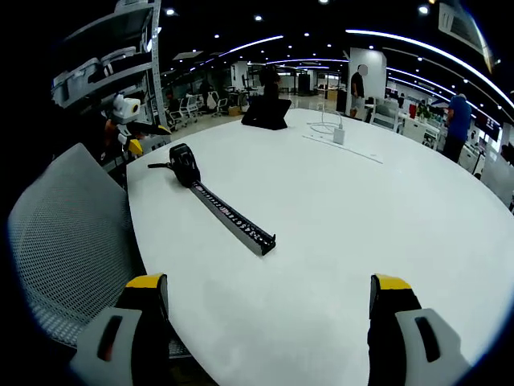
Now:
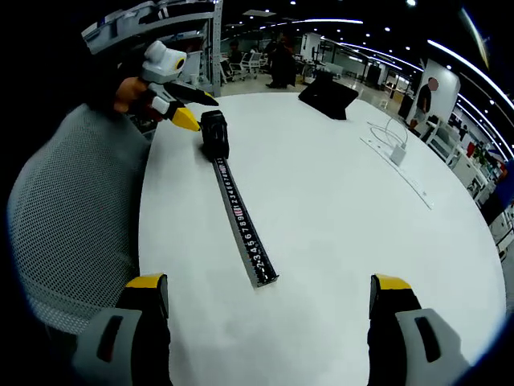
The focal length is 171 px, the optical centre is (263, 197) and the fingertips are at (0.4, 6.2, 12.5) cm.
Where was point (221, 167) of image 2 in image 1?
[198, 188]
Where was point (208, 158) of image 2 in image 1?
[183, 185]
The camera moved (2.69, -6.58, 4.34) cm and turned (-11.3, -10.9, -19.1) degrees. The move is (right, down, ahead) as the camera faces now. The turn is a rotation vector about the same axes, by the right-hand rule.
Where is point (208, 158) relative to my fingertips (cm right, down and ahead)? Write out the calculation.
Match in image 1: (183, 185)
Lens distortion: small
Corrected for the turn = (183, 185) rotated by (11.3, 10.9, 19.1) degrees = (230, 132)
Shift in y = 132 - 158 = -26 px
Pixels from centre = 132 - 197 = -65 px
Depth = (focal length * move down - pixels from centre * move ahead) / shift = (171 * (-6.58) - (-65) * 4.34) / (-26) = (-1125.18 - (-282.1)) / (-26) = -843.08 / (-26) = 32.4 cm
Right of the camera: about -11.1 cm
Down from the camera: about -7.8 cm
Offset = (right, down, depth) - fingertips = (-11.1, -7.8, 32.4) - (0.4, 6.2, 12.5) = (-11.5, -14.0, 19.9) cm
Between the fingers? no
